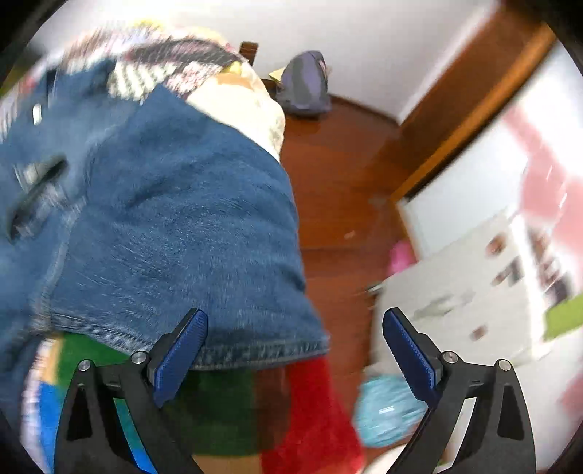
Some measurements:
Of the two, the wooden floor at [338, 175] and the point at [219, 196], which is closest to the camera? Reply in plain English.
=> The point at [219, 196] is closer.
Report the depth value at the grey bag at [304, 83]. Reply in plain English.
=> About 109.2 centimeters.
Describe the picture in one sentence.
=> An open two-fingered gripper hovers near a blue denim garment laid over colourful fabric, with a reddish-brown floor, a small grey bag and blurry pale items in the background.
Roughly how far is the wooden floor at [338, 175] from the spot at [466, 292] in the actual scene? Reply in plain English.
=> I'd say 85.4 centimeters.
Estimate how far from the lens the point at [404, 125] is. Reply in plain English.
=> I'd estimate 163.3 centimeters.
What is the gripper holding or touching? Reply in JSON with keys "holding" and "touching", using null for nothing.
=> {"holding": null, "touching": null}
